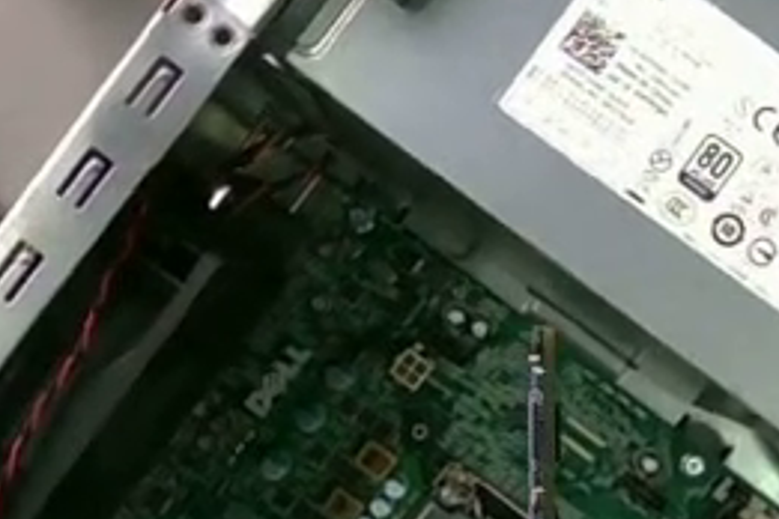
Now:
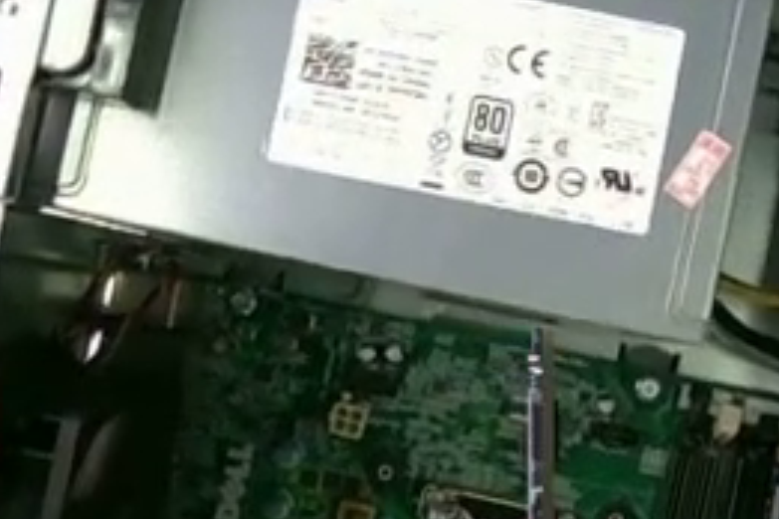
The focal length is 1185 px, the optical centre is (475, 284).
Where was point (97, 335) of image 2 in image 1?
[224, 189]
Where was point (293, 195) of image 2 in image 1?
[506, 148]
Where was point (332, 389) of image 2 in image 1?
[407, 334]
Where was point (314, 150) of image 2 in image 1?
[543, 116]
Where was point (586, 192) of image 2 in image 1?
[771, 267]
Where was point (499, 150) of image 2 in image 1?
[711, 193]
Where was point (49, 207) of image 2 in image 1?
[274, 57]
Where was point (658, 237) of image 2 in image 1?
out of view
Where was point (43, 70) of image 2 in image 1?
out of view
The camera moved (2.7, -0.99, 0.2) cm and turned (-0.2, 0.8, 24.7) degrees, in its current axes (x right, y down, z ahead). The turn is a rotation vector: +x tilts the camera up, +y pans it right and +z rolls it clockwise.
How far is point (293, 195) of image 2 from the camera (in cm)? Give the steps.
Match in image 1: (506, 148)
Lens distortion: small
Corrected for the turn = (506, 148) rotated by (0.2, -0.8, -24.7) degrees = (429, 147)
Disparity in x = 429 - 293 = 136 px
Pixels from centre = 429 - 475 = -46 px
Depth = (focal length * move right - pixels from centre * move ahead) / disparity = (1185 * 2.7 - (-46) * 0.2) / 136 = (3199.5 - (-9.2)) / 136 = 3208.7 / 136 = 23.6 cm
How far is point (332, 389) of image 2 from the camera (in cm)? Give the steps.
Match in image 1: (407, 334)
Lens distortion: small
Corrected for the turn = (407, 334) rotated by (0.2, -0.8, -24.7) degrees = (417, 357)
Disparity in x = 417 - 332 = 85 px
Pixels from centre = 417 - 475 = -58 px
Depth = (focal length * move right - pixels from centre * move ahead) / disparity = (1185 * 2.7 - (-58) * 0.2) / 85 = (3199.5 - (-11.6)) / 85 = 3211.1 / 85 = 37.8 cm
